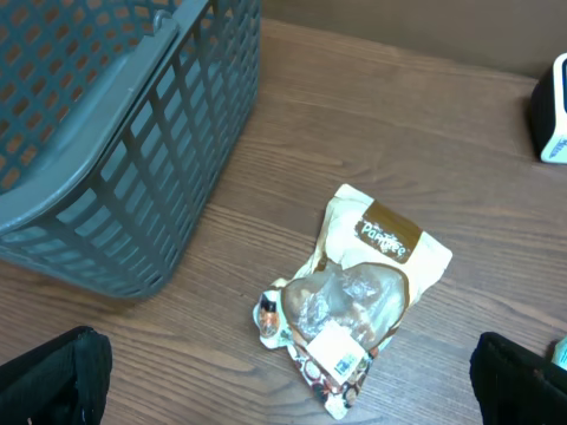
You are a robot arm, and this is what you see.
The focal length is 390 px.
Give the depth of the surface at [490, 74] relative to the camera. 59.4 cm
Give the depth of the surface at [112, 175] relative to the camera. 24.0 cm
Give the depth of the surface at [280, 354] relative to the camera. 40.5 cm
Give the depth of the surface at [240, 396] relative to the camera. 38.8 cm
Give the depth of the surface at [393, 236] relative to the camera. 43.6 cm
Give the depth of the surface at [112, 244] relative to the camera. 28.0 cm
